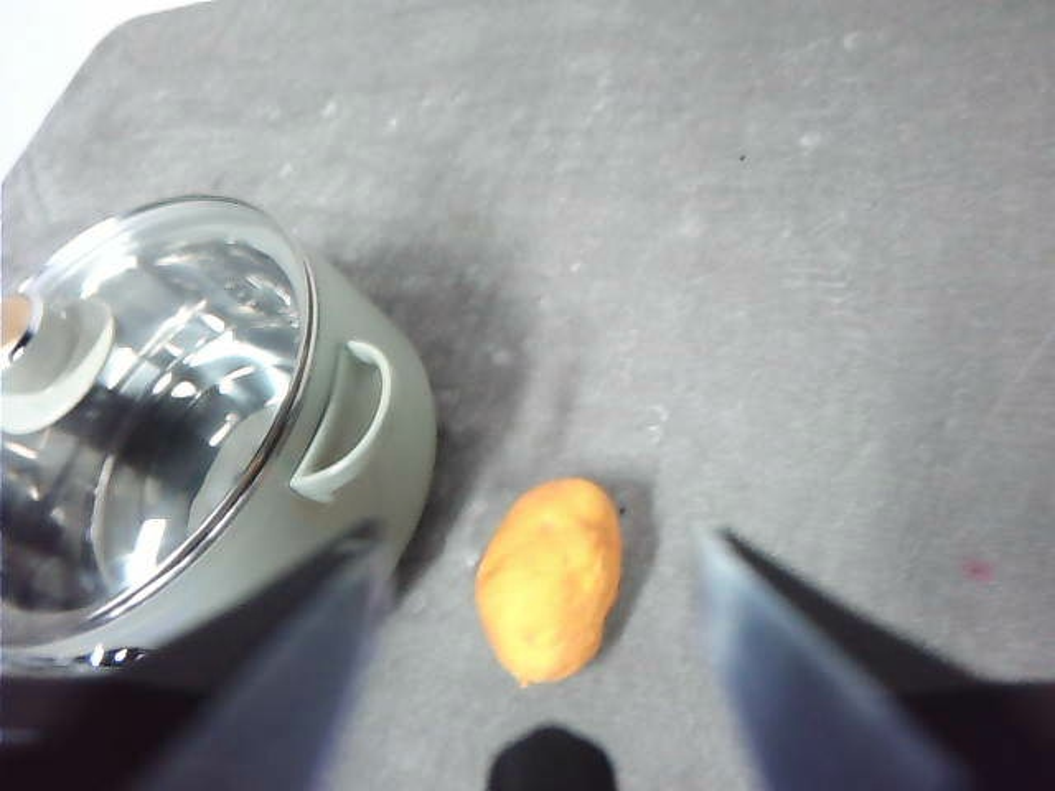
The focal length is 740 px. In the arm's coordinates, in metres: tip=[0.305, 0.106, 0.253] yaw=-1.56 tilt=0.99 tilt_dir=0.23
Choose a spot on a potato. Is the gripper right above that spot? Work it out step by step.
Potato: pixel (551, 577)
Going straight down, the gripper lands at: (711, 746)
Error right in the image ≈ -0.054 m
Error up in the image ≈ 0.061 m
Image right, in the arm's axes = (cos(yaw), sin(yaw)) = (cos(-1.56), sin(-1.56)) = (0.011, -1.000)
Image up, in the arm's axes = (-sin(yaw), cos(yaw)) = (1.000, 0.011)
Move = error right × image right + error up × image up = -0.054 × (0.011, -1.000) + 0.061 × (1.000, 0.011) = (0.060, 0.055) m
Target = tip + move = (0.305, 0.106) + (0.060, 0.055) = (0.365, 0.161) m
Distance to move = √(0.060² + 0.055²) = 0.081 m
Lined up (within 0.02 m)? 0.081 ≥ 0.02, so no
